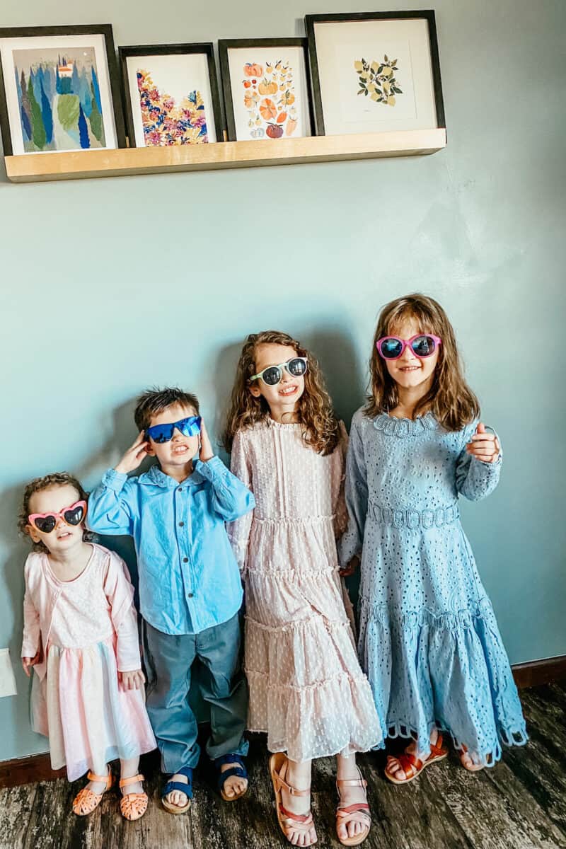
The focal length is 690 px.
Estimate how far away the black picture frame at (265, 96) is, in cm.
164.8
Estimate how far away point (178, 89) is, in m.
1.628
